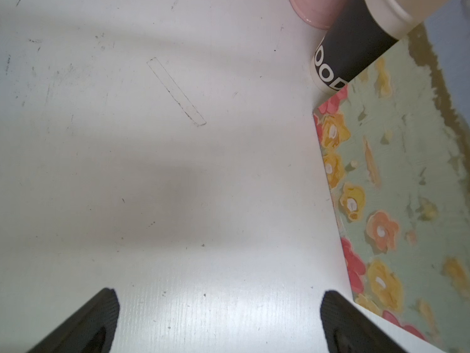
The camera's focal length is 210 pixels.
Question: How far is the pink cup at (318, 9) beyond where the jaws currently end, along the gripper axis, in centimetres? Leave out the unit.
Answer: 26.0

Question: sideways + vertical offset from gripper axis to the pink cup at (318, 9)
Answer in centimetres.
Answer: 12.5 to the right and 15.2 up

